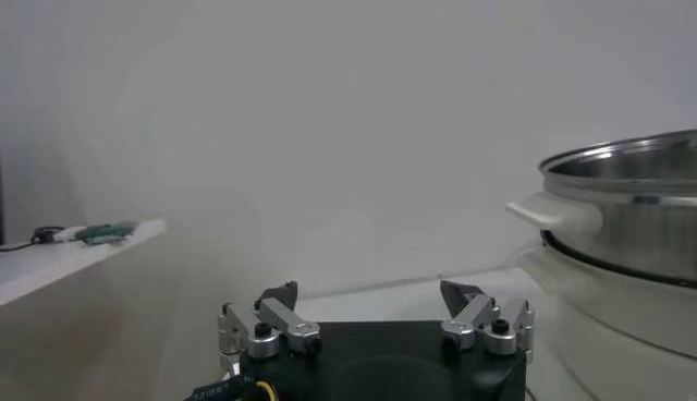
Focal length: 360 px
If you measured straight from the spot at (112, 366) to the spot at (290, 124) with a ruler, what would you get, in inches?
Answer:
24.7 inches
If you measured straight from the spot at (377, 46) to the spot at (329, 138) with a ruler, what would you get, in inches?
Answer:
6.8 inches
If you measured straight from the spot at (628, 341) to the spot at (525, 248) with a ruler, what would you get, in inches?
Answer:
15.4 inches
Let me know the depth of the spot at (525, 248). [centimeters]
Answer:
65.9 centimeters
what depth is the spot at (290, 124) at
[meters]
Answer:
0.627 meters
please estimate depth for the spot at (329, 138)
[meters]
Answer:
0.630 meters
